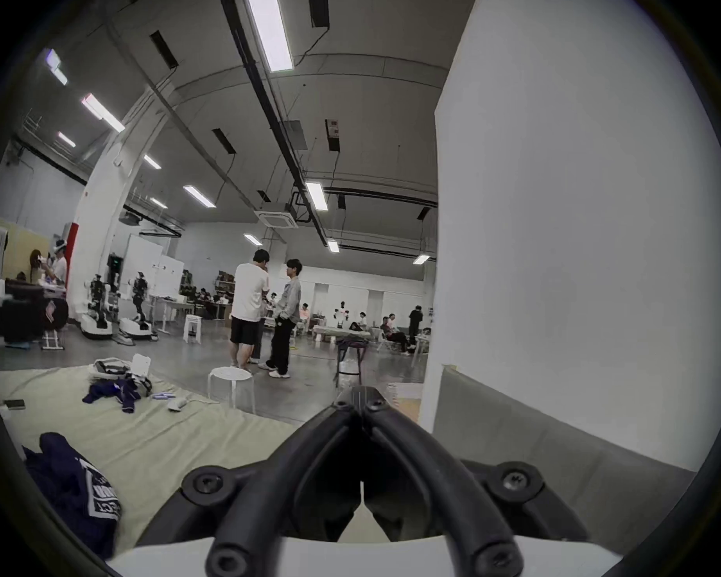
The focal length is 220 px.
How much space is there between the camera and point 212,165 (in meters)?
4.385

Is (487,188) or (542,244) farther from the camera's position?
(487,188)

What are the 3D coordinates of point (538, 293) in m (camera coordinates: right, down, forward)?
(0.495, 0.011, 0.490)

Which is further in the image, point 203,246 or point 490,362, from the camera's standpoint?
point 203,246

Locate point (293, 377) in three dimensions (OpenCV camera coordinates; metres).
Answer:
(-1.031, 1.347, 3.129)

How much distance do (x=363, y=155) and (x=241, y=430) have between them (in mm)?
6539

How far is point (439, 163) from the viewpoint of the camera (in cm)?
159.8

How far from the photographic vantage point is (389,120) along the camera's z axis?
13.785 ft

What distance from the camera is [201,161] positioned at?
5.431m

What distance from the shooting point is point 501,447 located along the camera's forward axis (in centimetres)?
41.1

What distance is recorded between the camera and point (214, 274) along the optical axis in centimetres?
897.2

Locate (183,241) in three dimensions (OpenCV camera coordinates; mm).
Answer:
(-9167, -2465, 9032)

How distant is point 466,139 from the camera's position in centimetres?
105.6

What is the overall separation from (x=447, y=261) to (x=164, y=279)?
20.424 ft

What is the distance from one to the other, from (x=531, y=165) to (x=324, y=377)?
3595 mm

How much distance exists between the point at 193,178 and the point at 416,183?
813.9 centimetres

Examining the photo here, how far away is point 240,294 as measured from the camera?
262.3 cm

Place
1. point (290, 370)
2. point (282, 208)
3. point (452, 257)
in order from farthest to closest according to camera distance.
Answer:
1. point (282, 208)
2. point (290, 370)
3. point (452, 257)

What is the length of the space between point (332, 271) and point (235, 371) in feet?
25.656

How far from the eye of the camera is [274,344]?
9.723 feet

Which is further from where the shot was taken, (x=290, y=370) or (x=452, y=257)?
(x=290, y=370)

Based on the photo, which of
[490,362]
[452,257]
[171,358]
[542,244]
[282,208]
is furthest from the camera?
[282,208]

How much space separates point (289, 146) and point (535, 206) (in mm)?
4259
